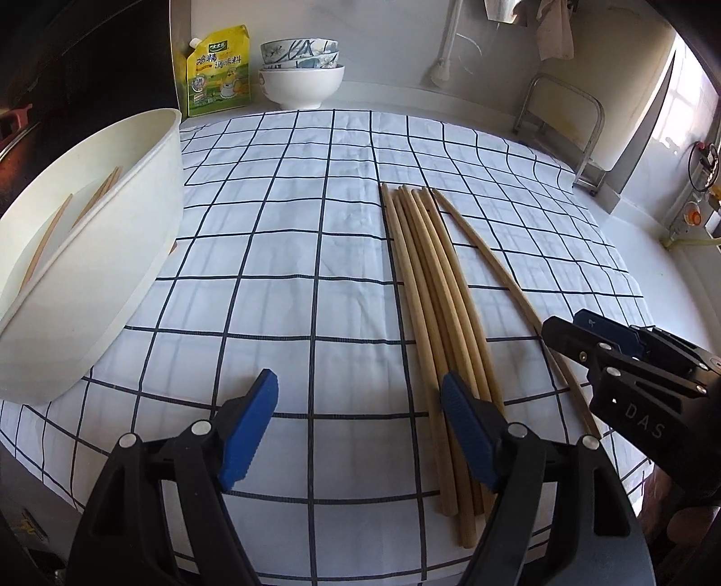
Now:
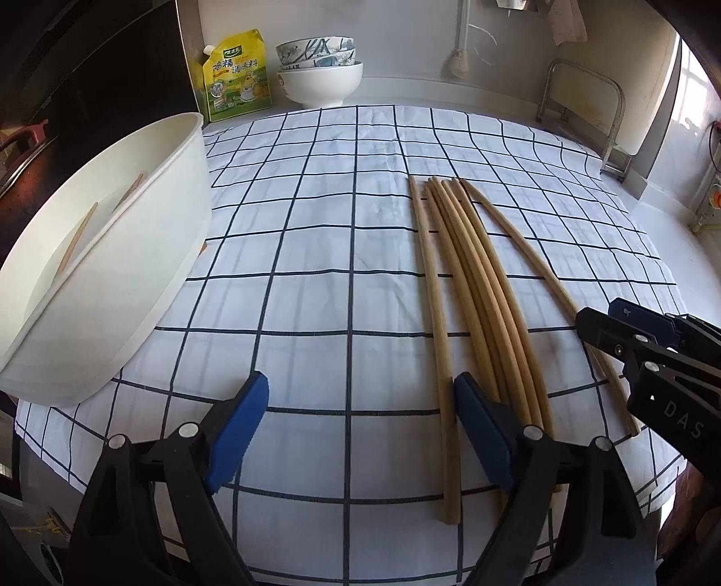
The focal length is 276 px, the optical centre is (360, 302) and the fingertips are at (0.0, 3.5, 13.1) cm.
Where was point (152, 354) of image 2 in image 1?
[121, 353]
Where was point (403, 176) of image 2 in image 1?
[373, 183]
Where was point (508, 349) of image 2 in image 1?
[465, 356]
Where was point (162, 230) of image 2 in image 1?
[134, 229]
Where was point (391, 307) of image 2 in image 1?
[353, 314]
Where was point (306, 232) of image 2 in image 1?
[274, 236]
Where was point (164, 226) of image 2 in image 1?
[137, 225]
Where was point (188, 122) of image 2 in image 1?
[166, 118]
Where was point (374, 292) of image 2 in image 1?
[337, 299]
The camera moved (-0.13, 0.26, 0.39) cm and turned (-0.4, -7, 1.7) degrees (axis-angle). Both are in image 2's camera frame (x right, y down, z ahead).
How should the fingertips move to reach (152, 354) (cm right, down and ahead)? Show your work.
Same point in image 1: (121, 353)
Lens distortion: too large to triangulate
Estimated depth ≈ 12.7 cm
Right of the camera ≈ -12.2 cm
Down from the camera ≈ 3.1 cm
Offset = (right, down, depth) - fingertips = (-12.2, 3.1, 12.7) - (0.0, 3.5, 13.1) = (-12.2, -0.4, -0.4) cm
If I closed now, would that point be between the fingertips? no
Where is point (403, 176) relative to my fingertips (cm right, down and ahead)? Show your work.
Same point in image 1: (373, 183)
Lens distortion: small
Without the rotation = (373, 183) rotated by (0.4, 7, -1.7) degrees = (404, 178)
Parallax in y = 178 - 176 = 2 px, too small to triangulate
Estimated depth ≈ 21.8 cm
Right of the camera ≈ 3.7 cm
Down from the camera ≈ -10.8 cm
Offset = (right, down, depth) - fingertips = (3.7, -10.8, 21.8) - (0.0, 3.5, 13.1) = (3.7, -14.3, 8.7) cm
If I closed now, would that point be between the fingertips? no
